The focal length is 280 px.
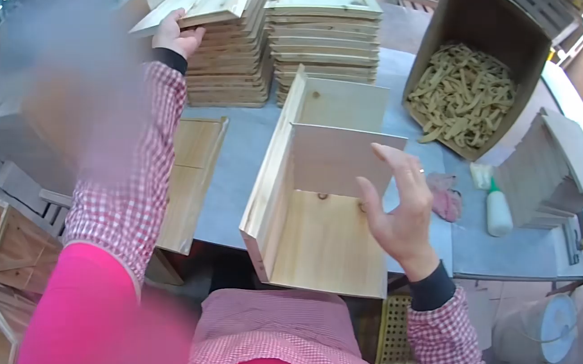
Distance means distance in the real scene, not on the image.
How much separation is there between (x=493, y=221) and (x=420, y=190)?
409 millimetres

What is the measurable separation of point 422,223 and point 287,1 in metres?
0.513

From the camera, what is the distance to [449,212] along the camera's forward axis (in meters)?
0.535

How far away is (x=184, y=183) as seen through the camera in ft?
1.939

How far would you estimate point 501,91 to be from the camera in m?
0.532

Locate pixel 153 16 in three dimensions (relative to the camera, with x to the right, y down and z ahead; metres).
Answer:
(-0.254, -0.326, 0.412)

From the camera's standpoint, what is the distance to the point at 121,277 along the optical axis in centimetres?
18.4

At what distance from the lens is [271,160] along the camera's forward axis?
367 mm

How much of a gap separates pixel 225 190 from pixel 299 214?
0.599 ft

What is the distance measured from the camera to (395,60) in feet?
2.792

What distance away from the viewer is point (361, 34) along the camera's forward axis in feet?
1.669

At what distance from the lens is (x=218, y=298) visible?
24.53 inches

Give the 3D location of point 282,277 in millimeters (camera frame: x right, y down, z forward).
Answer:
(-14, 171, 476)

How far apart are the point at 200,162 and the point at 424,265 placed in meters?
0.521

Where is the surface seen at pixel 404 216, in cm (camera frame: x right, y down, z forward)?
(12.2, 3.6, 27.7)

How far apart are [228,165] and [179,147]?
0.134 meters

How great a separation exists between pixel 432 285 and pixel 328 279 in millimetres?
222

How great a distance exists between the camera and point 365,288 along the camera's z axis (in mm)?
467
